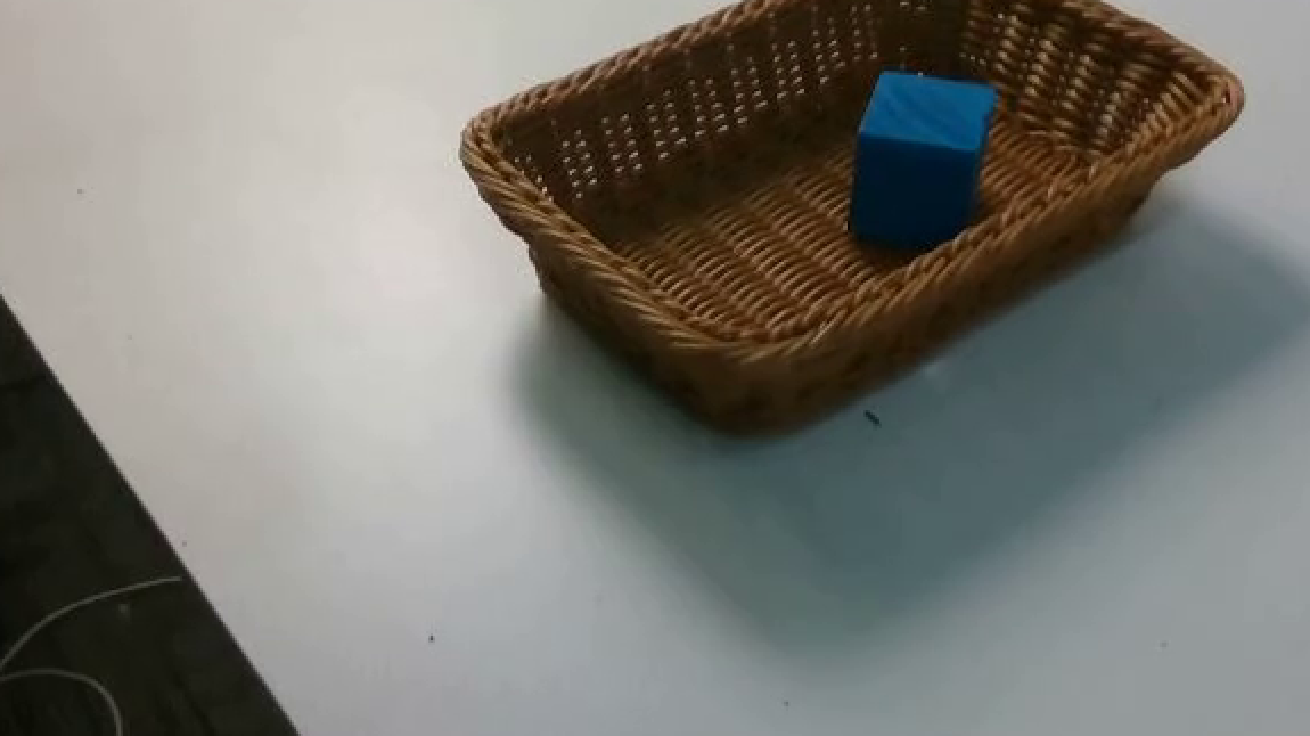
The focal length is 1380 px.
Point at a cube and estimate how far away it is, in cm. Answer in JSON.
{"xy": [921, 153], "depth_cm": 57.0}
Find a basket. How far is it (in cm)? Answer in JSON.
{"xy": [846, 181], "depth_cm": 64.2}
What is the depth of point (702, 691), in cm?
46.0
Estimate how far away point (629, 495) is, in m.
0.520
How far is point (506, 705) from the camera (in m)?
0.457
